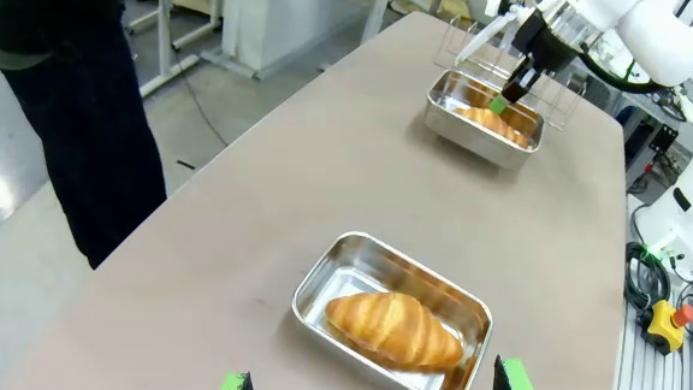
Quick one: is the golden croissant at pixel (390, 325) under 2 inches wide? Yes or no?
no
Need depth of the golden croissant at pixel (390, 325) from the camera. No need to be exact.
about 16 inches
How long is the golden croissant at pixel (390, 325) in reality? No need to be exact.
about 6 inches
